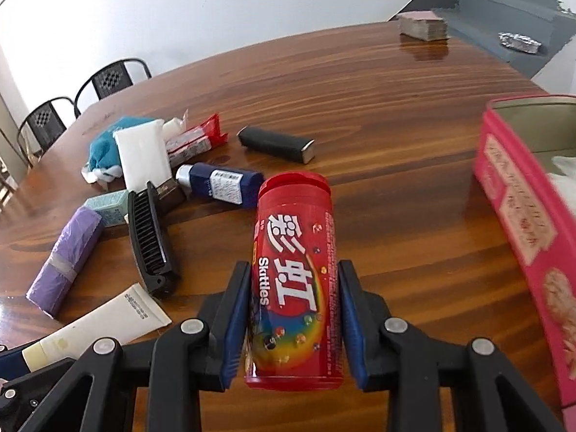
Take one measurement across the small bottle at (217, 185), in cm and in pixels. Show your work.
Physical span ≈ 2.6 cm
Opposite edges: (215, 199), (221, 168)
Span in pixels = √((221 - 215)² + (199 - 168)²) = 32 px
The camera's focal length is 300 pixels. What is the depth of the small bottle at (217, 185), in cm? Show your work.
Depth = focal length · physical span / span in pixels = 300 · 2.6 / 32 = 24.4 cm
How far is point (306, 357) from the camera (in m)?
0.087
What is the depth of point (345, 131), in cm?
29.5
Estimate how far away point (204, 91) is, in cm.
49.3
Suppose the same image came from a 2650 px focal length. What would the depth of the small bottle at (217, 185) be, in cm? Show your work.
Depth = focal length · physical span / span in pixels = 2650 · 2.6 / 32 = 215.3 cm
